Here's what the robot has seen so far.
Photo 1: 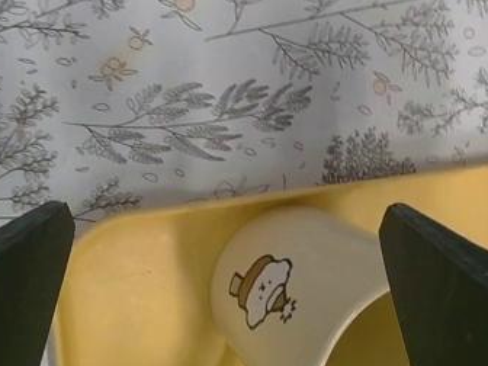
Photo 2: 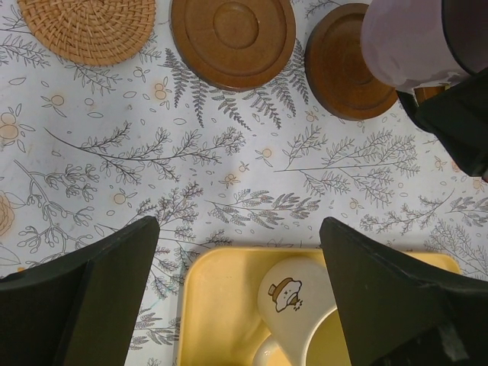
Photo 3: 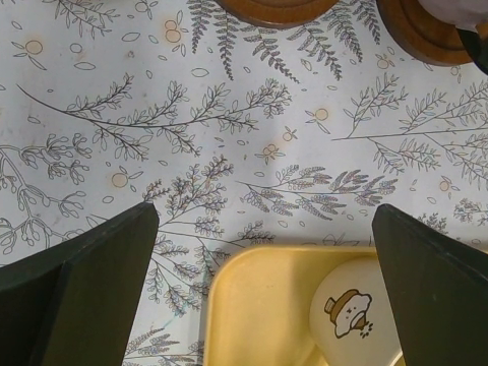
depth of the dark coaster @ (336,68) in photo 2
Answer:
28 centimeters.
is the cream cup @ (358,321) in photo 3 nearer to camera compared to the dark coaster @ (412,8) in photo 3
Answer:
Yes.
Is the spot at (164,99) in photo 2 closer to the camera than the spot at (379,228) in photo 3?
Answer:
No.
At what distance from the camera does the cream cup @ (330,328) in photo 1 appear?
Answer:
18 centimeters.
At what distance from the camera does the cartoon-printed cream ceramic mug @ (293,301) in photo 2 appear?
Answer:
22 centimeters.
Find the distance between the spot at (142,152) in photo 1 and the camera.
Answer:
24 centimeters.
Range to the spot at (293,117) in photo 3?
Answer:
26 centimeters.
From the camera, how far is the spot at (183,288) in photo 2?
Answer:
26 centimeters.
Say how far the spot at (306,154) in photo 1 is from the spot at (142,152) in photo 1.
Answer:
8 centimeters.
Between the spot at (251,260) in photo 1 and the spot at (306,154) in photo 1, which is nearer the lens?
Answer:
The spot at (251,260) in photo 1.
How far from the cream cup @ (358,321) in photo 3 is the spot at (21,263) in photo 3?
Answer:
17 centimeters.
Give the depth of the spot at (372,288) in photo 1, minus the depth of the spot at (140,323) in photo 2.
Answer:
-7 centimeters.
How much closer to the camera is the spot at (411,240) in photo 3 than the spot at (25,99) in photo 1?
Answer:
11 centimeters.
